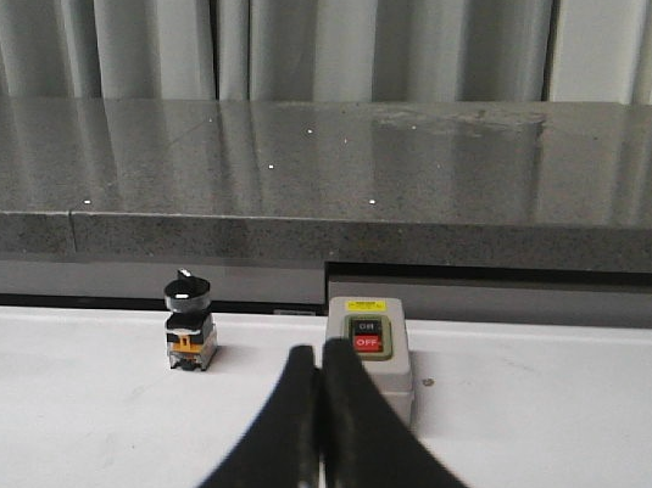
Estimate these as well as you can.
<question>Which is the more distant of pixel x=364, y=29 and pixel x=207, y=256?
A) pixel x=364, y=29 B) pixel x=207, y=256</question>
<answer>A)</answer>
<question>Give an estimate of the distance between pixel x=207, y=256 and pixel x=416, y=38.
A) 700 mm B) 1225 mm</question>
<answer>A)</answer>
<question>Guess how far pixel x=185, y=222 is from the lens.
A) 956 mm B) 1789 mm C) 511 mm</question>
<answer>C)</answer>
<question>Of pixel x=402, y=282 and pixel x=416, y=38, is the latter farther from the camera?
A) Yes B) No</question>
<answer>A)</answer>
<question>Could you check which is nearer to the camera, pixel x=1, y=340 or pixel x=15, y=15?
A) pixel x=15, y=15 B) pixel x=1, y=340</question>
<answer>B)</answer>
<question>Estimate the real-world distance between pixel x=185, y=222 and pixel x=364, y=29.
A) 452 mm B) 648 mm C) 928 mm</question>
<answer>B)</answer>
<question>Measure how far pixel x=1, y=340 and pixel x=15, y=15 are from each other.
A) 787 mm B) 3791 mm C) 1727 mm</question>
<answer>A)</answer>
